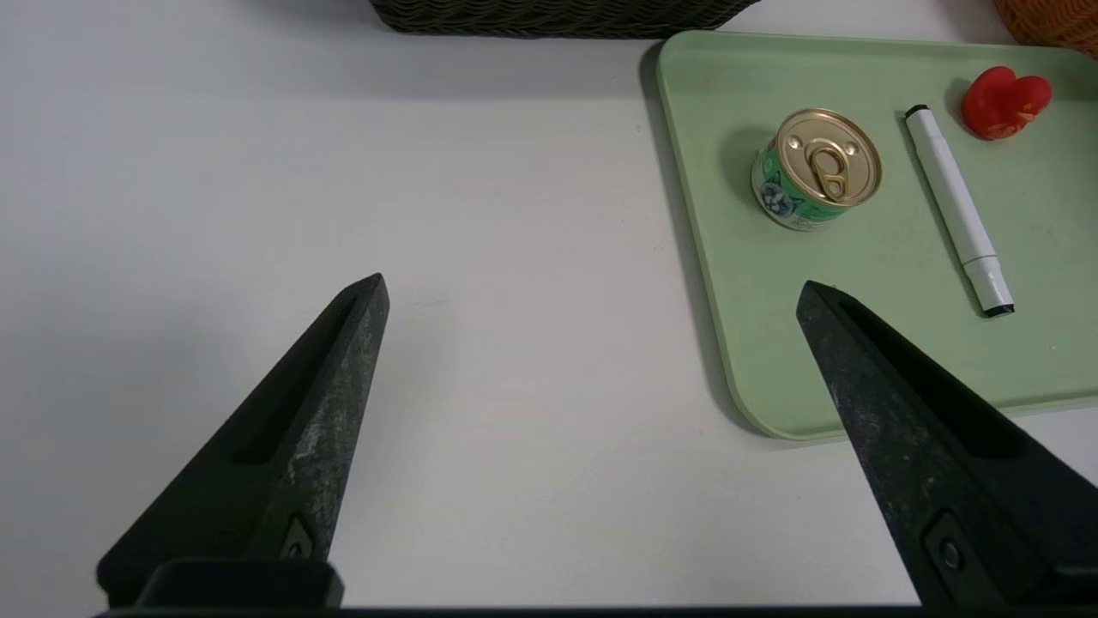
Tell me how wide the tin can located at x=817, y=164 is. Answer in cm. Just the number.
7.5

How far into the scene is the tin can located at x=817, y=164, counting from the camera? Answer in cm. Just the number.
31.4

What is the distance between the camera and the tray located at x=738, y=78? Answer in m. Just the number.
0.373

